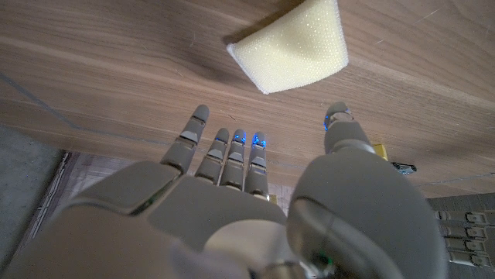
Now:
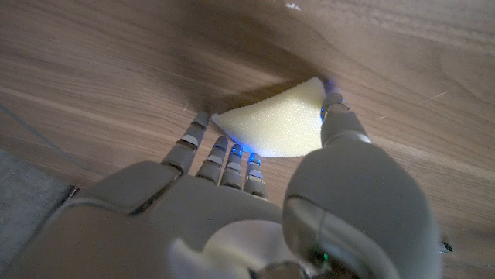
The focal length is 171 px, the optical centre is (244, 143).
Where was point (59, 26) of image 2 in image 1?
out of view
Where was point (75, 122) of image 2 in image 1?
[67, 71]
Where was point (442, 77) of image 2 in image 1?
out of view
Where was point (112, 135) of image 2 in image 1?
[110, 83]
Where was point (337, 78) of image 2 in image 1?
[345, 0]
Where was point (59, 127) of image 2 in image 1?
[47, 78]
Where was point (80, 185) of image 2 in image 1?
[72, 148]
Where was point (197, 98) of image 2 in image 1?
[205, 31]
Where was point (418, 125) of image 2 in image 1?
[409, 48]
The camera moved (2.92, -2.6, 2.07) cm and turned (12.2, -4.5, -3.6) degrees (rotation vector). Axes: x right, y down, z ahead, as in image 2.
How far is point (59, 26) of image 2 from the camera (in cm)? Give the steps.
Same point in image 1: out of view, so can't triangulate
Depth ≈ 14.4 cm
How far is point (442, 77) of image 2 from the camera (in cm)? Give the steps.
Same point in image 1: out of view, so can't triangulate
Depth ≈ 11.9 cm
